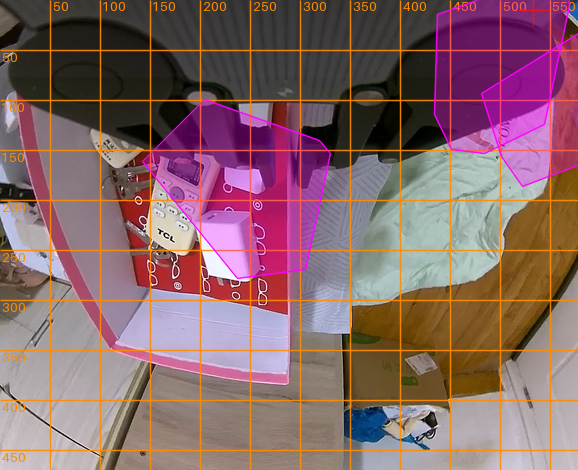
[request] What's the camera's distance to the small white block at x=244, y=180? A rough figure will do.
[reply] 224 mm
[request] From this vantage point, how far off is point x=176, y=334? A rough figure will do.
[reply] 275 mm
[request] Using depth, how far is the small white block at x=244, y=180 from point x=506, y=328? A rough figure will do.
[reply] 1101 mm
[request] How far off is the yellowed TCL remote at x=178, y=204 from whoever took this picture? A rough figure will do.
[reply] 247 mm
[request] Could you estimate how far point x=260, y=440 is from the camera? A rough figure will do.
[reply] 455 mm
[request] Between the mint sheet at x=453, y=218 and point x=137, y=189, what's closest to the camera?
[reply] Point x=137, y=189
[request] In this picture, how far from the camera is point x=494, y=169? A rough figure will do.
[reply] 493 mm
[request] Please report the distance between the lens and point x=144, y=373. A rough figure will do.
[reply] 539 mm
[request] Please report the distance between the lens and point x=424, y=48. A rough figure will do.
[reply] 42 mm
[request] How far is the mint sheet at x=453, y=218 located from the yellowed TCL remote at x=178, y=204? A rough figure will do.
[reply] 586 mm
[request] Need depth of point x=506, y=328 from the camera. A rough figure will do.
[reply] 794 mm
